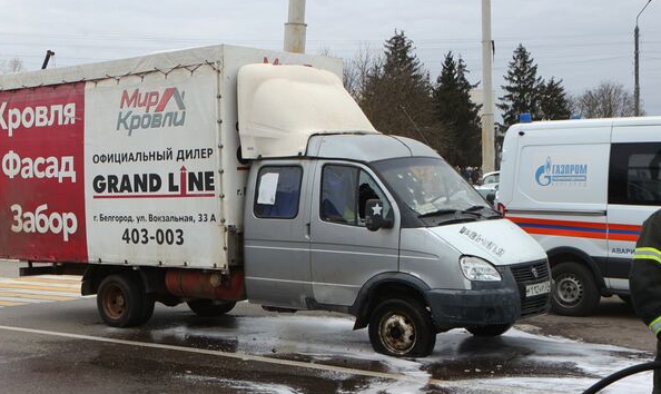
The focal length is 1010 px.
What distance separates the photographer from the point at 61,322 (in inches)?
497

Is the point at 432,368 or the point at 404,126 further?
the point at 404,126

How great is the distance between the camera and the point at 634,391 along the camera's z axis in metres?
8.08

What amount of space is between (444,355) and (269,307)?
1.97 m

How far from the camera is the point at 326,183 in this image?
33.5ft

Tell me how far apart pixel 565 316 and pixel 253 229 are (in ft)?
14.7

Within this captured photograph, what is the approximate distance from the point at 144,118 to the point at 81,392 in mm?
3884

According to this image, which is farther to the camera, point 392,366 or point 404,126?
point 404,126

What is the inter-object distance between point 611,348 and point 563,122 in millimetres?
3738

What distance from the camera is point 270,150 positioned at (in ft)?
34.8

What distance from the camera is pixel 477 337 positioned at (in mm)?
10858

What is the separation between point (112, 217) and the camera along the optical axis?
454 inches

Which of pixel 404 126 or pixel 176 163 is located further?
pixel 404 126

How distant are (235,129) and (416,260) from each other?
2598mm

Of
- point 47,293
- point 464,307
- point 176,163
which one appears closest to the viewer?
point 464,307

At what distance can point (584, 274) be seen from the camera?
1267cm

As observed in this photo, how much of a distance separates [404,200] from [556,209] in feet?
12.2

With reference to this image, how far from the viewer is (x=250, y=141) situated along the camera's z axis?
10.7 m

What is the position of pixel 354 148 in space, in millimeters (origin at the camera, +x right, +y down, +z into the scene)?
(230, -486, 10312)

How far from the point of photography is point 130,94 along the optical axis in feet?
37.2

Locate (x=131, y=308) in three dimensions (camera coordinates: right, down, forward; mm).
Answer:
(-2348, 1321, 11703)

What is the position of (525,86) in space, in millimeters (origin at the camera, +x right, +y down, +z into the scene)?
(15184, -8642, 81564)

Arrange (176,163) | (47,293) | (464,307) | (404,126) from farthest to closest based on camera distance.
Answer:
(404,126), (47,293), (176,163), (464,307)
